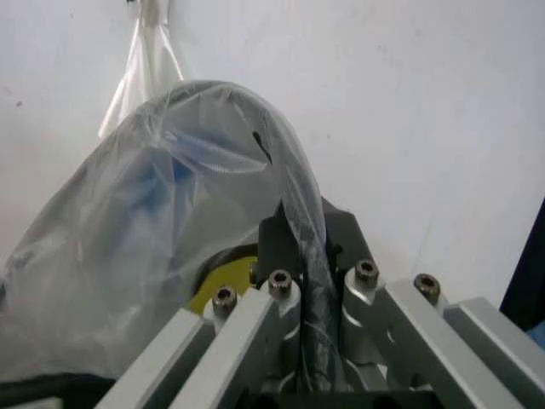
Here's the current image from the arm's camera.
Between the spot at pixel (511, 67) and the spot at pixel (92, 105), what's the distance in inches? roughly 21.3 inches
Tell me how far into the scene the spot at pixel (70, 112) sits, measured from the camera. Give it in inches. It's 16.3 inches away.
Quick one: depth of the spot at pixel (398, 165) in inches? That's 13.7 inches.
